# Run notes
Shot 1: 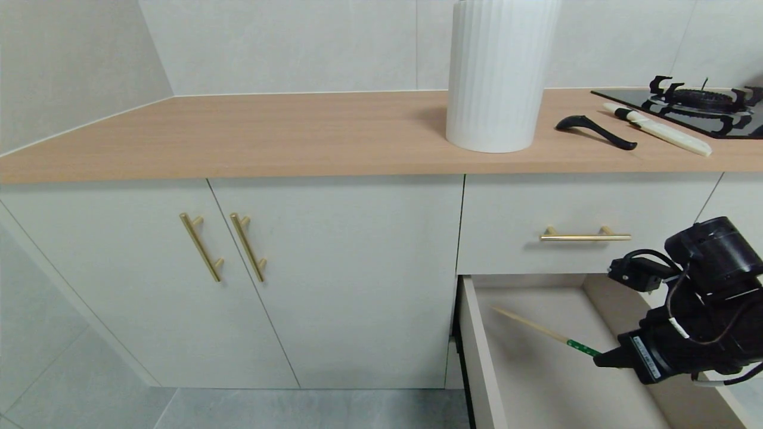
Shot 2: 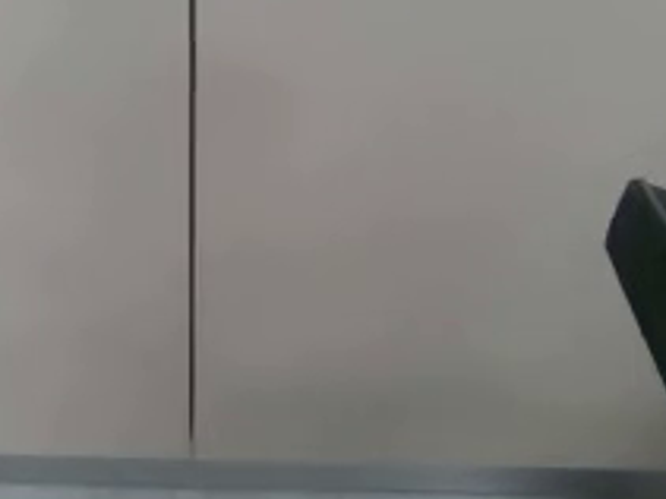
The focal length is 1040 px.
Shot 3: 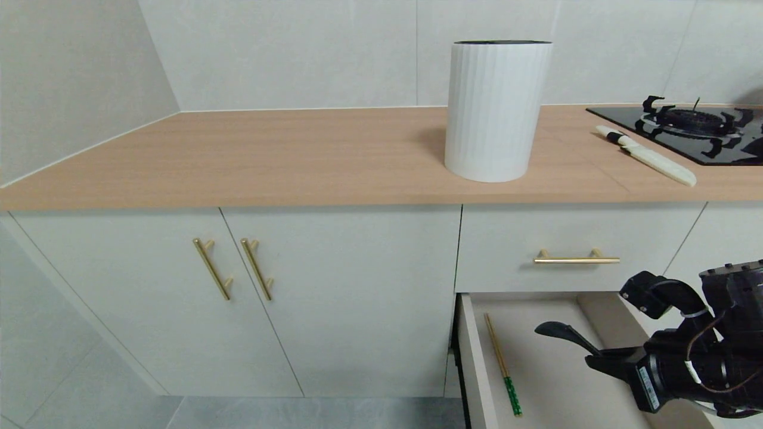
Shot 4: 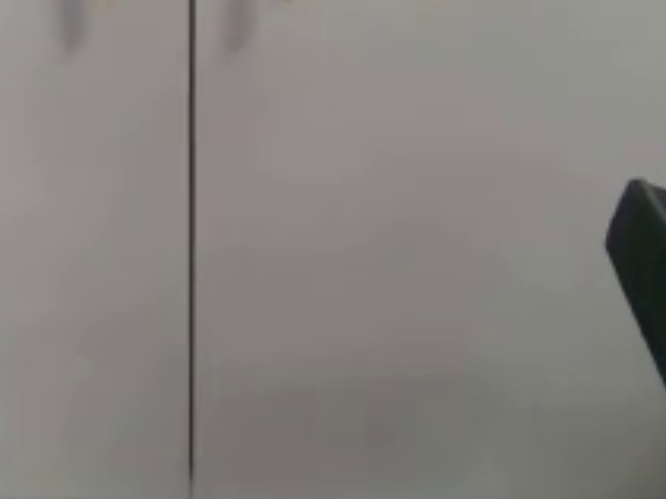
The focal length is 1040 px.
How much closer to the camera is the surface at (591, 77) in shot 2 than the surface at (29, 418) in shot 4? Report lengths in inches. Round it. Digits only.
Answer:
5
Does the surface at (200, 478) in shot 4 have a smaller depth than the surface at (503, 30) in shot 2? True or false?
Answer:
false
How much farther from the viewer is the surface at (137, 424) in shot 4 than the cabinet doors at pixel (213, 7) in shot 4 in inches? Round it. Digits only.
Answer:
8
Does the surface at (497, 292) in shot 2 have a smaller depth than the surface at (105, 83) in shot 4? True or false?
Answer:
false
